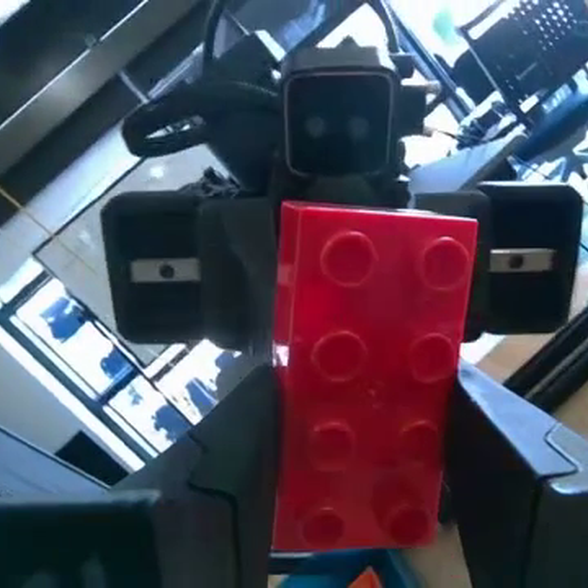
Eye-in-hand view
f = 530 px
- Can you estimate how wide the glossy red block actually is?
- Approx. 30 millimeters.
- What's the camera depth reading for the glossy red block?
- Approx. 89 millimeters.
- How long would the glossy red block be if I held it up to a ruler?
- Approx. 60 millimeters.
